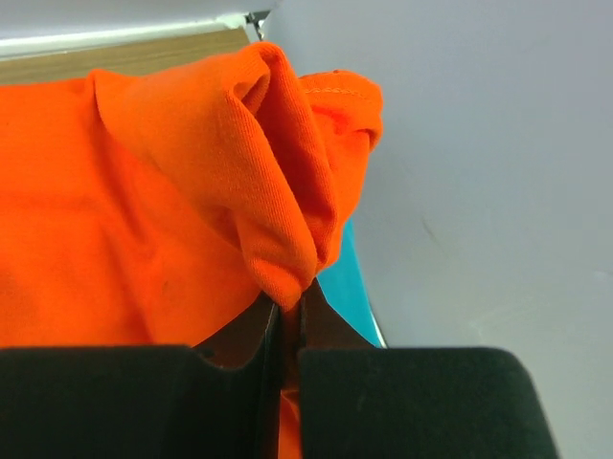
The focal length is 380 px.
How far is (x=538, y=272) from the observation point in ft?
0.891

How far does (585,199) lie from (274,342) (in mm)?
232

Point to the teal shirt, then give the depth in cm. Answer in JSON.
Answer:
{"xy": [347, 277], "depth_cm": 28.5}

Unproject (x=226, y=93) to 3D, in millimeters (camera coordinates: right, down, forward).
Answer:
(-22, -36, 98)

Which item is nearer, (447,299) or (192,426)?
(192,426)

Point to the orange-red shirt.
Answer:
(182, 201)

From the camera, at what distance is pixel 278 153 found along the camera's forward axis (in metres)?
0.113

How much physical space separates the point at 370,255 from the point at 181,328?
0.898ft

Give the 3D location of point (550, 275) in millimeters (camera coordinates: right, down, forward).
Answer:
(172, 32, 266)

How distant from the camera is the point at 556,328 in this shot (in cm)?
27.5

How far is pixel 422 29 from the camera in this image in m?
0.269

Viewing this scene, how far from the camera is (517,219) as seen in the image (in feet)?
0.884

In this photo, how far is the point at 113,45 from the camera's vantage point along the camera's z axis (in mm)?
304

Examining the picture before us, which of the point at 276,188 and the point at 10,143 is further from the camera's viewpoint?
the point at 10,143

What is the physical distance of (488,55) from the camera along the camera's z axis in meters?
0.242

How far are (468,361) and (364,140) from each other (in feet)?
0.360

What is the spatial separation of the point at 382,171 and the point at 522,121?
132 mm

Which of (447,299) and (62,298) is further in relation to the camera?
(447,299)

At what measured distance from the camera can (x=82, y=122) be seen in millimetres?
174
